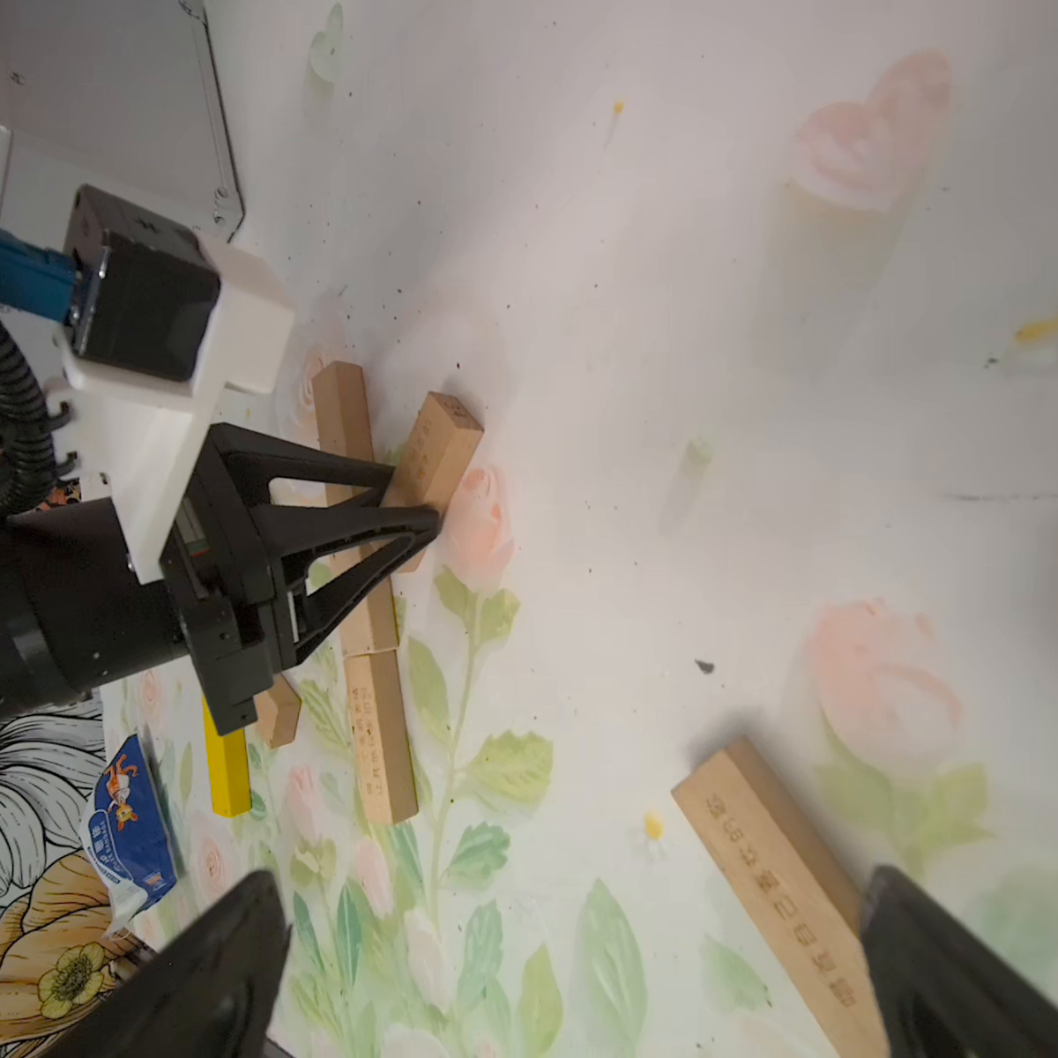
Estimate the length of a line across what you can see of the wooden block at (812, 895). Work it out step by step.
Real size ≈ 2.8 cm
Opposite edges: (759, 930), (847, 873)
Size in the image = √((847 - 759)² + (930 - 873)²) = 105 px
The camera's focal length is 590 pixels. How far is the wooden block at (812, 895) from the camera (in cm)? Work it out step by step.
Depth = focal length × real size / size in the image = 590 × 2.8 / 105 = 15.7 cm
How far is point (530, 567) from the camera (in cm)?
23.4
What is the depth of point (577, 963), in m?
0.228
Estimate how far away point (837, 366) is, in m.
0.160
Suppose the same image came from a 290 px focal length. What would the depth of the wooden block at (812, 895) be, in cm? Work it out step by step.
Depth = focal length × real size / size in the image = 290 × 2.8 / 105 = 7.7 cm
